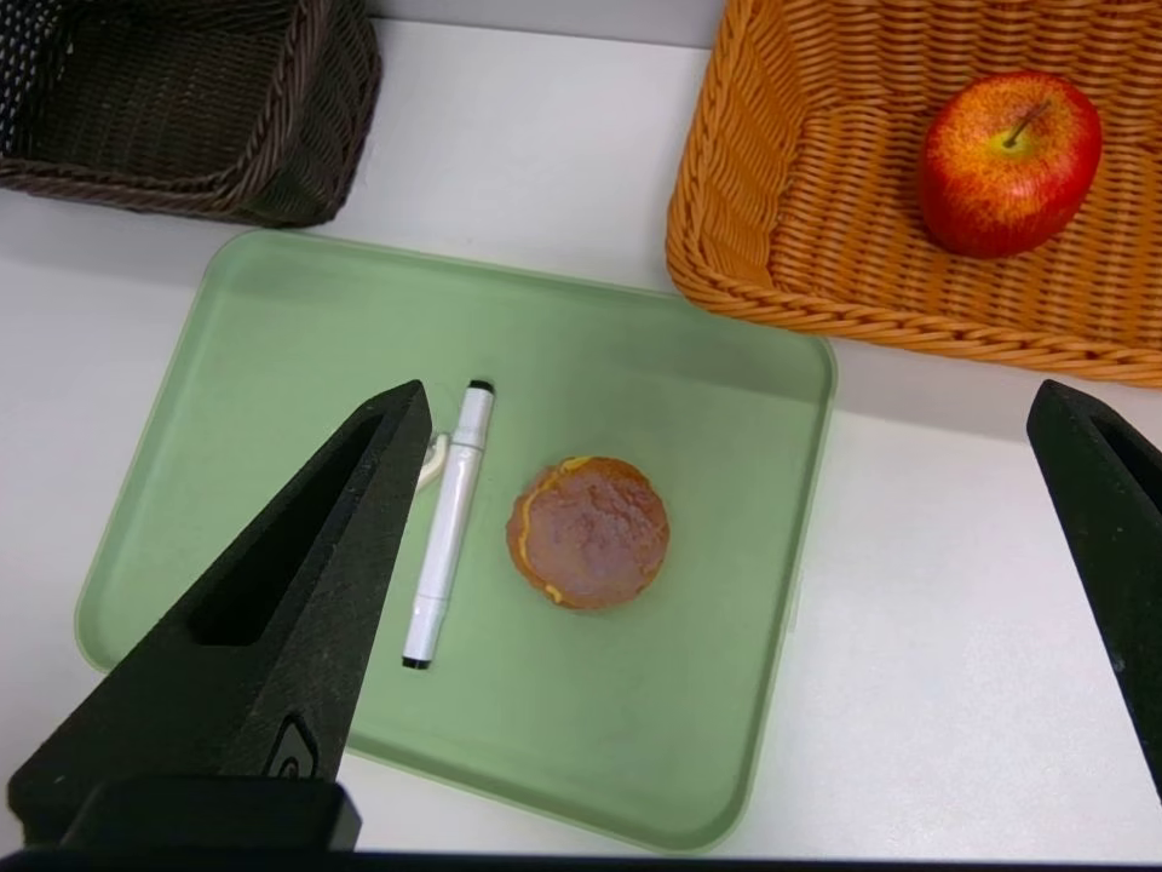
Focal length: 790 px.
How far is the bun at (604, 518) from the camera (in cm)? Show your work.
Actual size ≈ 7.1 cm
Endpoints: (540, 589), (643, 475)
Apparent size = sqrt((643 - 540)^2 + (589 - 475)^2) = 154 px
Distance from the camera = focal length * actual size / apparent size = 790 * 7.1 / 154 = 36.4 cm
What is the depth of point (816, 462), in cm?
40.2
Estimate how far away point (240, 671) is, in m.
0.07
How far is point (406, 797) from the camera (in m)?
0.39
